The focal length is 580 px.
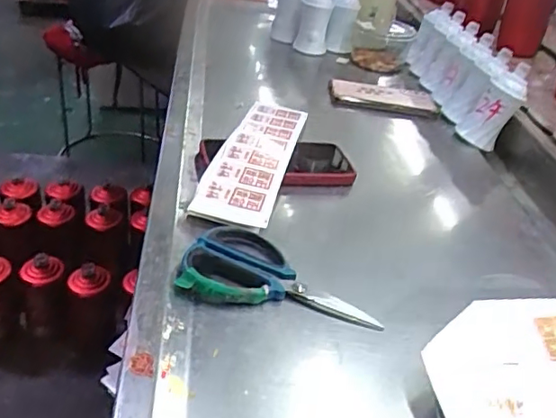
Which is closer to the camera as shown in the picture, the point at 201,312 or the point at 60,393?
the point at 201,312

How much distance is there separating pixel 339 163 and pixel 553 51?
92.3 cm

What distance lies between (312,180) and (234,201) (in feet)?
0.38

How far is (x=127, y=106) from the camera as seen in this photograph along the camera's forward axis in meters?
2.09

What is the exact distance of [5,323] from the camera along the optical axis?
110.8 cm

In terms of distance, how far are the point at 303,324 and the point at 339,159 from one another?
28.3 centimetres

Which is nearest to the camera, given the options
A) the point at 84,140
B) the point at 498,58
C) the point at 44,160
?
the point at 498,58

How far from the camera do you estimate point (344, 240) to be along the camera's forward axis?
126.8cm

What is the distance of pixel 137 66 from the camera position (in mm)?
1526

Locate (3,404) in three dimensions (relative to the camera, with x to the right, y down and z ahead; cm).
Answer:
(-50.0, 35.4, 104.7)

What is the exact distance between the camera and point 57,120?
193.3 cm

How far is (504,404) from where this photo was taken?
38.7 centimetres

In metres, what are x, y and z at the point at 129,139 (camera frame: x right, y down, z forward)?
(-0.563, -0.264, 2.178)

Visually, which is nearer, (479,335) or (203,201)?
(479,335)

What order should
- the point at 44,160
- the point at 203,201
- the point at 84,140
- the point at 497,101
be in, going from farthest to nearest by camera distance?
the point at 84,140 > the point at 44,160 > the point at 497,101 > the point at 203,201

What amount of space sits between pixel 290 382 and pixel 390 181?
76.3 centimetres

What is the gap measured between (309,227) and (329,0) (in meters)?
0.47

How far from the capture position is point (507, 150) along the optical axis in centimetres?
84.6

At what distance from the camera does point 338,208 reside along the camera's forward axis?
1.20m

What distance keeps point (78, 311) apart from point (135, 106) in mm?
1107

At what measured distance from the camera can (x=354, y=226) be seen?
4.022 feet

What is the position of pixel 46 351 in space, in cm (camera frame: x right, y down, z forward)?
(-44.9, 27.6, 111.7)

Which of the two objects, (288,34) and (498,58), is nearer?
(498,58)
